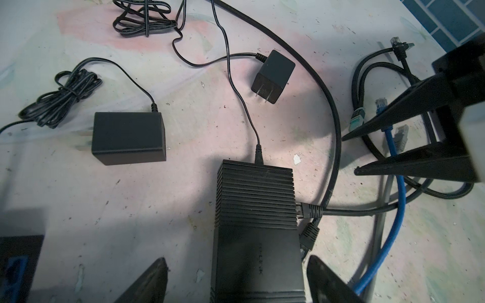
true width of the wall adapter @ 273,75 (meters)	0.034
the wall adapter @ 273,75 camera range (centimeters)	19.6
